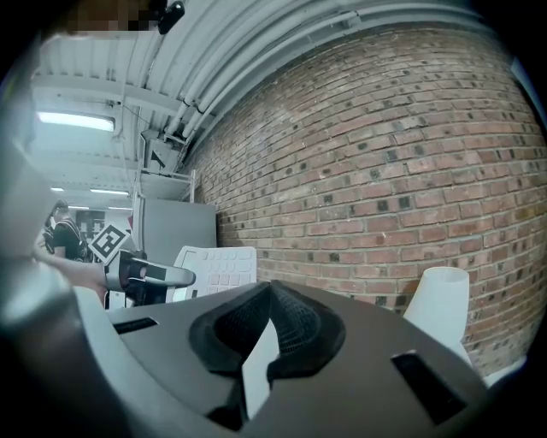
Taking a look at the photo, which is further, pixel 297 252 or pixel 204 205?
pixel 204 205

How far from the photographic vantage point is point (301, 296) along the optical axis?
76 mm

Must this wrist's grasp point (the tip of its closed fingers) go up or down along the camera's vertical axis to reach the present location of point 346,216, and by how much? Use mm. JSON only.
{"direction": "up", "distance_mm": 51}

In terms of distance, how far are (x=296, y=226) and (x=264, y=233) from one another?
0.664 ft

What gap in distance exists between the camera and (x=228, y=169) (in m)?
1.00

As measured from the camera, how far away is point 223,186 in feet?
3.39

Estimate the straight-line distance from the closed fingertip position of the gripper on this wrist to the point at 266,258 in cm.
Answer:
62.4

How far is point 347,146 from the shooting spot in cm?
46.0

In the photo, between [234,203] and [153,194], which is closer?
[234,203]

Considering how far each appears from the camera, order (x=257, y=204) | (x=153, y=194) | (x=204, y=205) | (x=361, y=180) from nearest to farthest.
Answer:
(x=361, y=180) < (x=257, y=204) < (x=204, y=205) < (x=153, y=194)

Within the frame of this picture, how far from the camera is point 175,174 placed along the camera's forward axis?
4.039 ft

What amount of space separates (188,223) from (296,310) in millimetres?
916

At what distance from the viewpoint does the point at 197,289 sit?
0.578 feet

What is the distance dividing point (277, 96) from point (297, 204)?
797 millimetres

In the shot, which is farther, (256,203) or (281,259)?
(256,203)

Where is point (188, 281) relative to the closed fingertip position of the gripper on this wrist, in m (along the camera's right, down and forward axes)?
(-0.127, 0.054, 0.067)

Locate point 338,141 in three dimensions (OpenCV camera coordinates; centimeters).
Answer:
(29.1, -32.2, 48.2)

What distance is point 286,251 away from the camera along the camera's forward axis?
2.041ft

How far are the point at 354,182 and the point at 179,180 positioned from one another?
1.57 metres

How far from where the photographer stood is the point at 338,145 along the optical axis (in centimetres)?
48.5

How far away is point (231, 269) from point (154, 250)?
2.401 feet

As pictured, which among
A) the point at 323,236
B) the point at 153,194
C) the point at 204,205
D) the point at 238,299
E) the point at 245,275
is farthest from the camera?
the point at 153,194

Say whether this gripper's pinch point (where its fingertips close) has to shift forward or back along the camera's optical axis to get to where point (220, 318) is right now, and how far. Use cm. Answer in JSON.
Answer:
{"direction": "back", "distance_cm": 5.6}

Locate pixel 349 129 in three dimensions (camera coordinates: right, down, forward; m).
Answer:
(0.336, -0.370, 0.448)

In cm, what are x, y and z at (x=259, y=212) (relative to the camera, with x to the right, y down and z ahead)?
(-7.4, -1.7, 75.4)

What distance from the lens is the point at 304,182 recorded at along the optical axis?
1.906 ft

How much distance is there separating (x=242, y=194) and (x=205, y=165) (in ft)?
2.77
